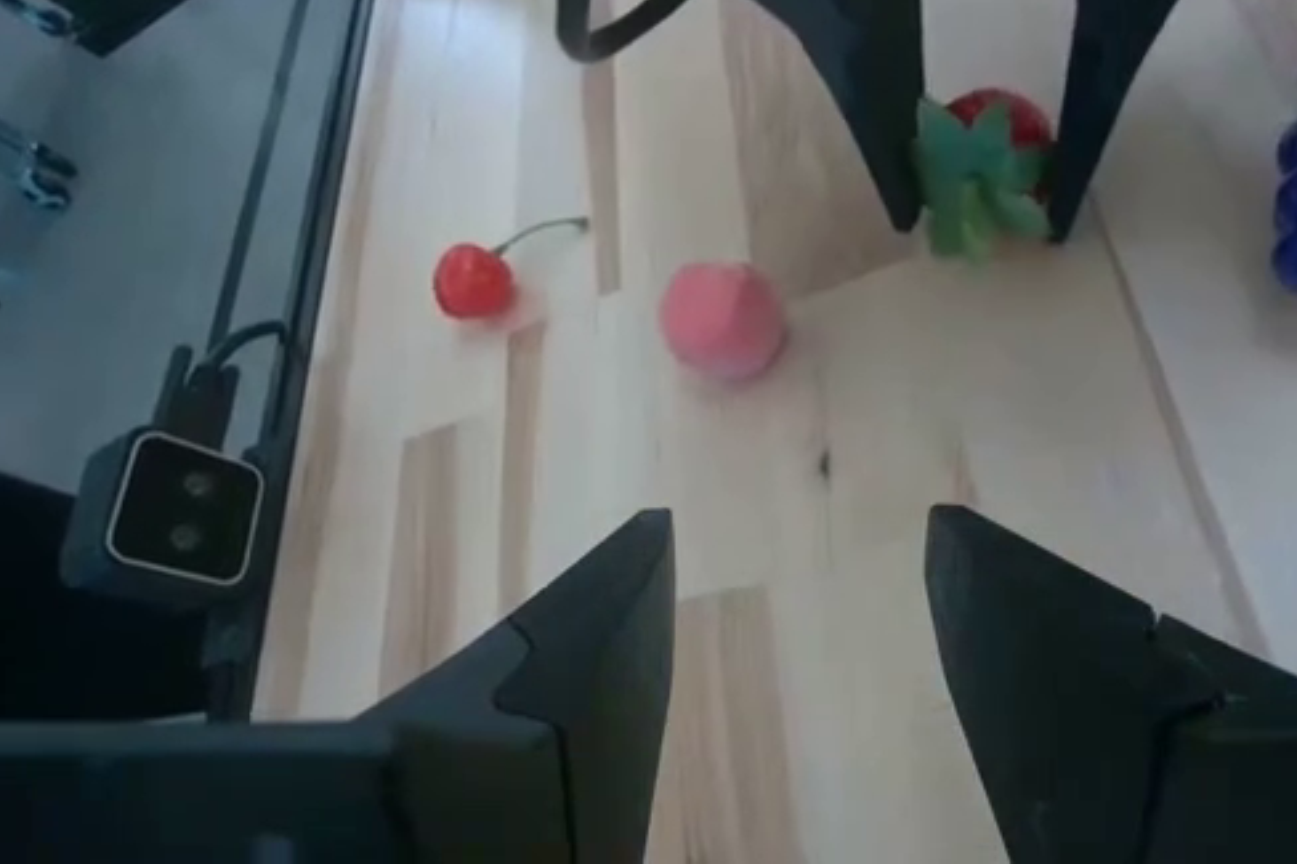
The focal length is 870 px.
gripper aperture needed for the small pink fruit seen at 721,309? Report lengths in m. Looks like 0.032m.
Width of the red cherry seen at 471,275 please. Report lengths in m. About 0.025m.
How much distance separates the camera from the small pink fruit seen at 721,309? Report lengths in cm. I'd estimate 21.3cm.
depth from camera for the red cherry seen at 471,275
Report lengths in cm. Somewhere near 27.6cm.
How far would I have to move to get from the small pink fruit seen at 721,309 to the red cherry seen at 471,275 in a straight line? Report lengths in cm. Around 10.4cm, point to point.
